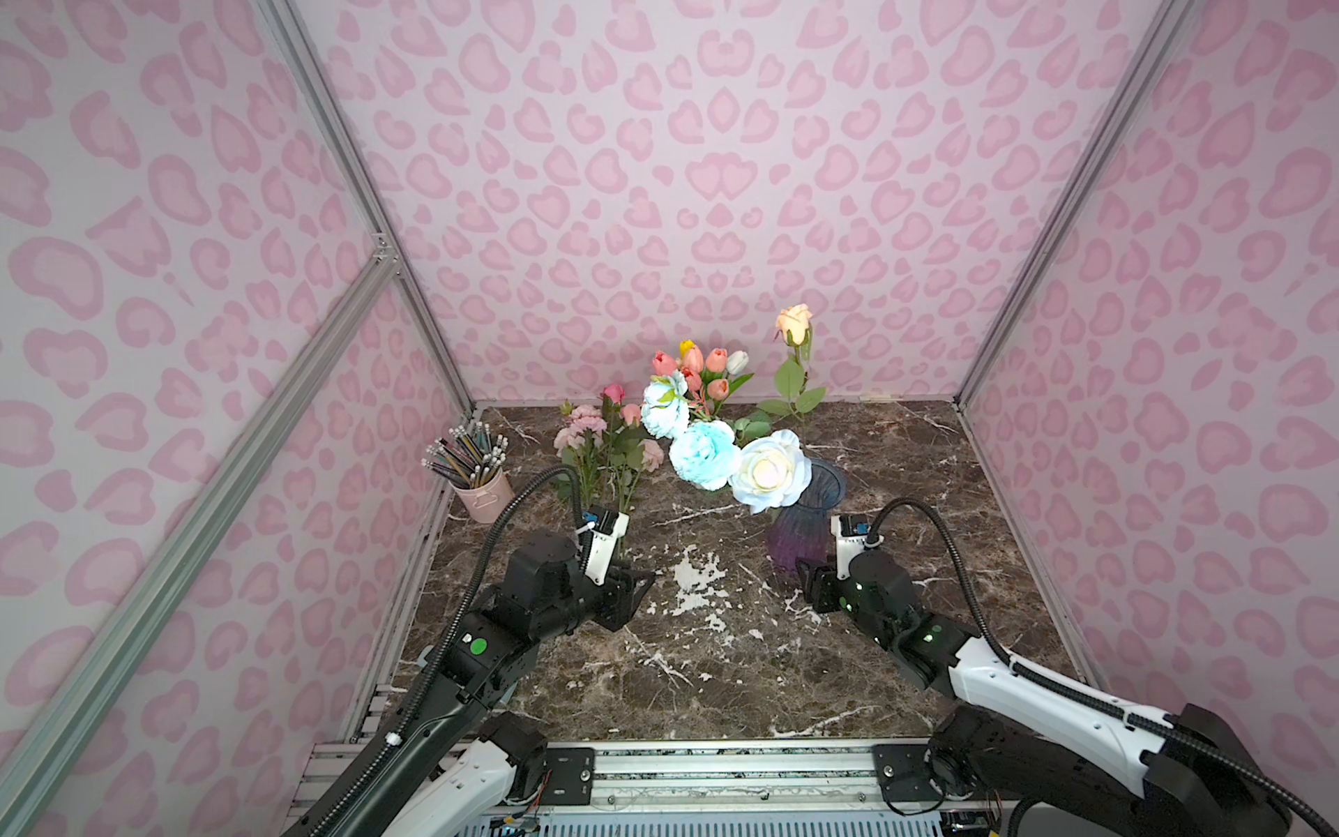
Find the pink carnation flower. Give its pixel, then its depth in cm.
(586, 418), 106.7 cm
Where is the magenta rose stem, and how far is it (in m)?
(611, 446), 1.108 m
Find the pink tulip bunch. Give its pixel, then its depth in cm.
(712, 379), 83.1 cm
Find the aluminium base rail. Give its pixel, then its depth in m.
(556, 789), 0.740 m
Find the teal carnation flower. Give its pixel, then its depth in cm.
(706, 451), 55.4 cm
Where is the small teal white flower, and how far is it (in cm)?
(665, 406), 52.3 cm
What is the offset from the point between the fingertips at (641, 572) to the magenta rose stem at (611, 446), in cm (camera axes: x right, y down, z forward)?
-9.6, -17.7, 37.4
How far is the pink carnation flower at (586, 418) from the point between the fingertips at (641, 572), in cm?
43.2
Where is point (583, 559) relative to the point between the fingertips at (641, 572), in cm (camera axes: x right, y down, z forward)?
-7.2, -2.8, -4.7
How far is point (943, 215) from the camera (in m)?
0.938
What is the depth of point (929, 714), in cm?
80.5
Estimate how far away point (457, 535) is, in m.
1.016
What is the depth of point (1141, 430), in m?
0.810
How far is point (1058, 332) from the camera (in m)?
0.971
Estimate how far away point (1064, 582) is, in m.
0.975
